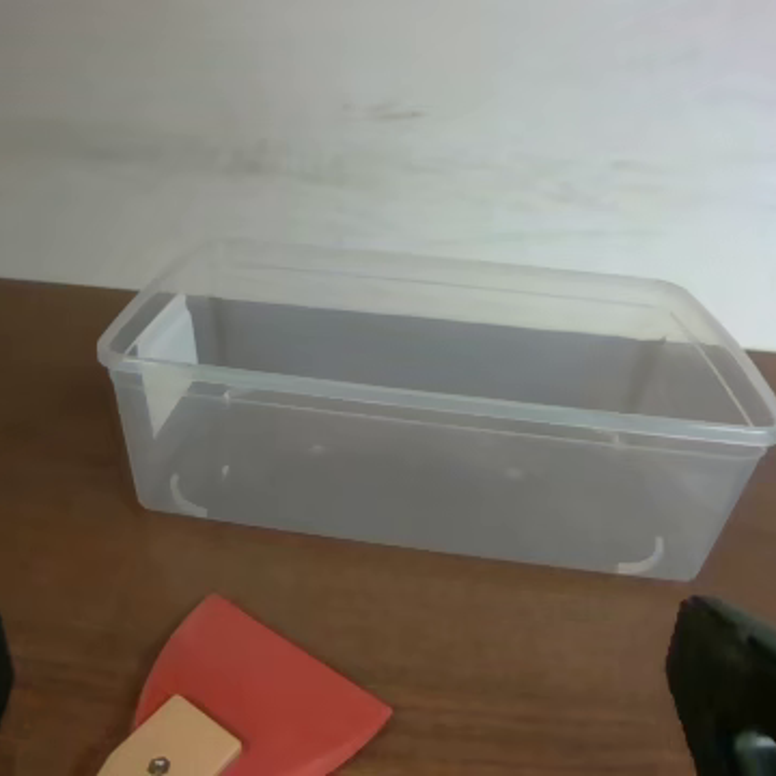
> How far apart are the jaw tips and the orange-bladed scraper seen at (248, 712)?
about 7.7 in
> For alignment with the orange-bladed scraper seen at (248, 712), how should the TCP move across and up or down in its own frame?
left 1.4 in; down 6.1 in
